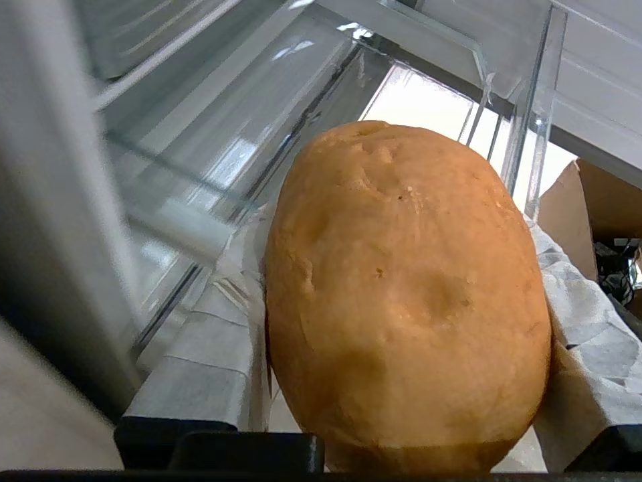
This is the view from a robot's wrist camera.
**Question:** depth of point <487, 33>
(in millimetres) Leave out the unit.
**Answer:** 511

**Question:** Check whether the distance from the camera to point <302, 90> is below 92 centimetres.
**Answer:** Yes.

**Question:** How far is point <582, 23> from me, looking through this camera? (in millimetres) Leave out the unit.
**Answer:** 458

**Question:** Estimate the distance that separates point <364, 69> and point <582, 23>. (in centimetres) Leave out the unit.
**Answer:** 25.1

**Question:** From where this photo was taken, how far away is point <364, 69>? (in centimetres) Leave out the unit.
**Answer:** 54.9

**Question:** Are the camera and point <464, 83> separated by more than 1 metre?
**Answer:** No.

